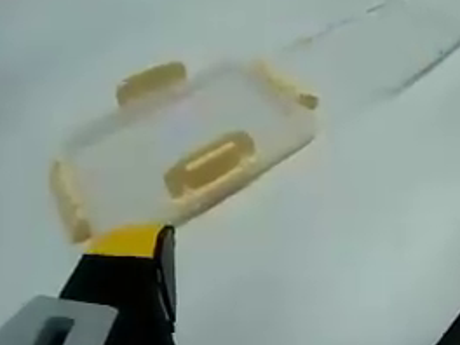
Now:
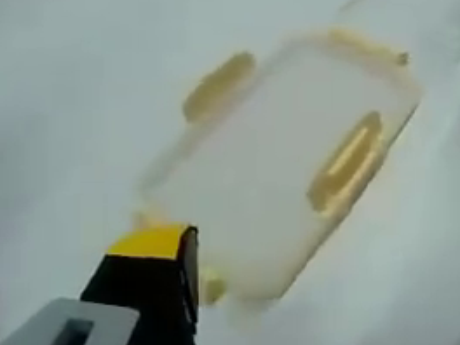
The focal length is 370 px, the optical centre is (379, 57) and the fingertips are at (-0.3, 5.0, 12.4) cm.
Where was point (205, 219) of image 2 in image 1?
[100, 181]
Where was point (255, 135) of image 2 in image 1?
[164, 130]
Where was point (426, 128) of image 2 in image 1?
[304, 163]
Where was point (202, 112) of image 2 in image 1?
[131, 99]
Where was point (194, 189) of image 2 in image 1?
[106, 157]
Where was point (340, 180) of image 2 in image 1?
[199, 178]
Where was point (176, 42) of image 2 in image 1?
[143, 44]
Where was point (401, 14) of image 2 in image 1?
[334, 64]
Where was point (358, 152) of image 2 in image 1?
[220, 161]
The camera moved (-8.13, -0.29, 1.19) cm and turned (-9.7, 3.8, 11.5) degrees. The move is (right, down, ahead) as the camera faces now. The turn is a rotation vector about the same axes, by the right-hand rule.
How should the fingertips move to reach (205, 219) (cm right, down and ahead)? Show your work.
Same point in image 1: (100, 181)
Lens distortion: too large to triangulate
Estimated depth ≈ 17.1 cm
Right of the camera ≈ -9.5 cm
Down from the camera ≈ 8.8 cm
From the fingertips = (right, down, depth) - fingertips = (-9.5, 8.8, 17.1) - (-0.3, 5.0, 12.4) = (-9.2, 3.8, 4.7) cm
If I closed now, would that point be between the fingertips? no
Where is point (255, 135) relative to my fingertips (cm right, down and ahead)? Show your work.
Same point in image 1: (164, 130)
Lens distortion: too large to triangulate
Estimated depth ≈ 21.5 cm
Right of the camera ≈ -7.7 cm
Down from the camera ≈ 4.7 cm
From the fingertips = (right, down, depth) - fingertips = (-7.7, 4.7, 21.5) - (-0.3, 5.0, 12.4) = (-7.4, -0.3, 9.1) cm
If I closed now, would that point be between the fingertips? no
